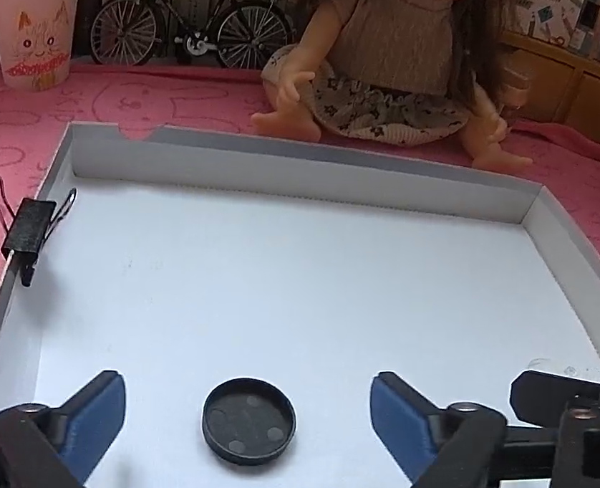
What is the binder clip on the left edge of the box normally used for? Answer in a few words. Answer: Holding papers together
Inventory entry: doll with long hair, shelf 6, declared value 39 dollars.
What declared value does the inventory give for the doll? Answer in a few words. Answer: 39 dollars
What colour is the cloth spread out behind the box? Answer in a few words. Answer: Pink
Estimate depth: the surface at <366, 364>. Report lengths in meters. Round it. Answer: 0.23 m
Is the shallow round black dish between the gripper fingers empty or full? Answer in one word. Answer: Empty
